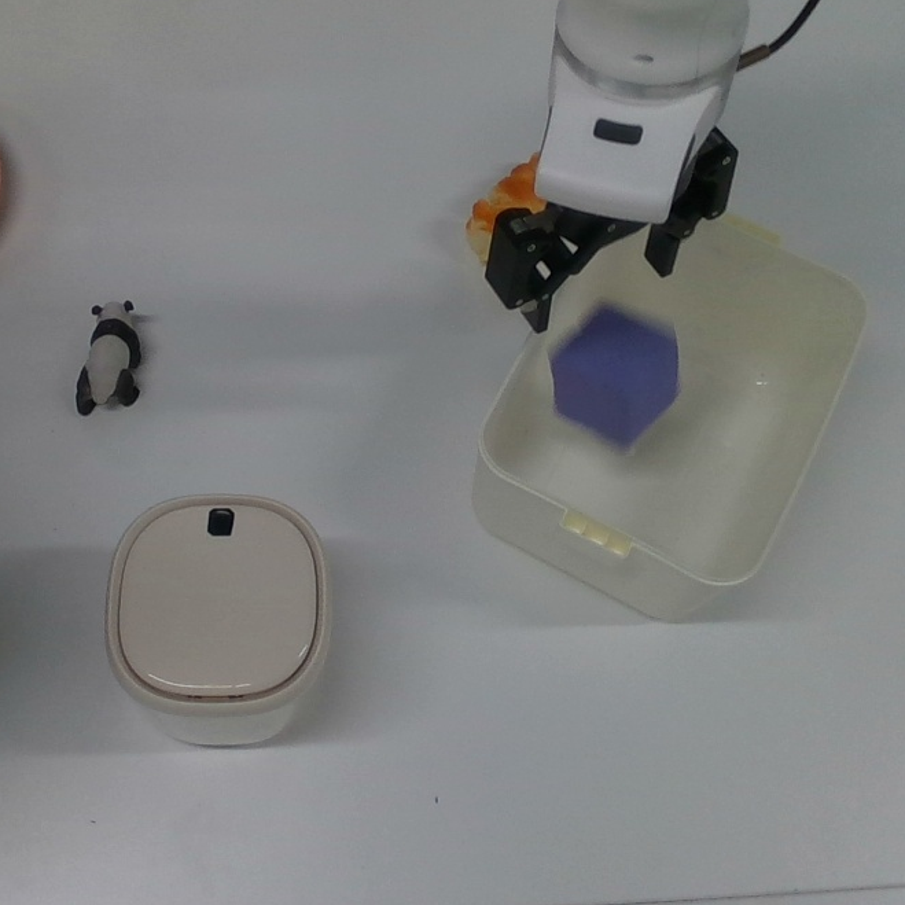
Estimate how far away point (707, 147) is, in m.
0.686
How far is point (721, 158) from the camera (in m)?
0.682
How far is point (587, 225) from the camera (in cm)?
67.7
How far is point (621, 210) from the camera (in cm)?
56.5
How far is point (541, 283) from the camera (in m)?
0.706
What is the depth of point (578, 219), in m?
0.667
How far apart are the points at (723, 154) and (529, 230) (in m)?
0.121
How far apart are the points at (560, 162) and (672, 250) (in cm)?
20.6
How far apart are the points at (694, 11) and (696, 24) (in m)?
0.011
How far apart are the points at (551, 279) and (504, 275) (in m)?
0.027
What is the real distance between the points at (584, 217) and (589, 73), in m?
0.116
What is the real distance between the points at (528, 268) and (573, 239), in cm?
3.0
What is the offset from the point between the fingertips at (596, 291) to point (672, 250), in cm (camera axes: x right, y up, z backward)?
4.1, 2.3, 2.1
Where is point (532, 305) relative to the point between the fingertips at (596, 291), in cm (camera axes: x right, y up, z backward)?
-4.6, -1.2, 3.7
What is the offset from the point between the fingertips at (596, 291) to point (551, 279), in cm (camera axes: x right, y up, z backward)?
-3.9, 0.1, 6.0
